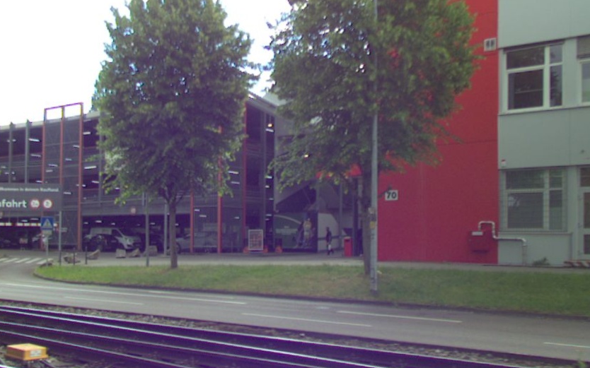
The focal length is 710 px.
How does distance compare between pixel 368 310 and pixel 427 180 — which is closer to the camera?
pixel 368 310

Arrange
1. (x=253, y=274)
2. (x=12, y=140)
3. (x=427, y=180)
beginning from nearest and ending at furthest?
(x=253, y=274), (x=427, y=180), (x=12, y=140)

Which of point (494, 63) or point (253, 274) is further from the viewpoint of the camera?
point (494, 63)

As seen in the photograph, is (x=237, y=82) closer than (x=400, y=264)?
Yes

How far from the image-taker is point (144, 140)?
2614 cm

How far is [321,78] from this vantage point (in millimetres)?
21477

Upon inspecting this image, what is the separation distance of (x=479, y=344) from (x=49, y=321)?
6635 mm

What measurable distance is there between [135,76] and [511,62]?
593 inches

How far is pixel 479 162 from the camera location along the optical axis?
28.4m

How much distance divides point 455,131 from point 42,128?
39.7 metres

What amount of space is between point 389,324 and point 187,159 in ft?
48.7

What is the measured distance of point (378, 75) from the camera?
69.7ft

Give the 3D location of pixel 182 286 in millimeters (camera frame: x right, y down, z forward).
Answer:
(-4083, 3592, 24957)

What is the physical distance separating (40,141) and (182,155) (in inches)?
1808

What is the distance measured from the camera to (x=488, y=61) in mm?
28524

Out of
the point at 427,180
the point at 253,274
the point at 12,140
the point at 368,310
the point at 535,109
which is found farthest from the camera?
the point at 12,140

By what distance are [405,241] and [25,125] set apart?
40.8 m

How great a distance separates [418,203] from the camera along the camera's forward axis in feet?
97.2

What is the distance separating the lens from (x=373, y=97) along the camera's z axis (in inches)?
826

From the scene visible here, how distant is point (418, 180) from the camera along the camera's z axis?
97.4 feet

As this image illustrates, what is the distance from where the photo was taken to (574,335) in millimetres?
13333

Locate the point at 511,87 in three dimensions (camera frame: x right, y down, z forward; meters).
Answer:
(8.46, -3.68, 29.55)

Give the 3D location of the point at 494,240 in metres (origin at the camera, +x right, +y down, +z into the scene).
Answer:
(7.46, 2.10, 27.89)
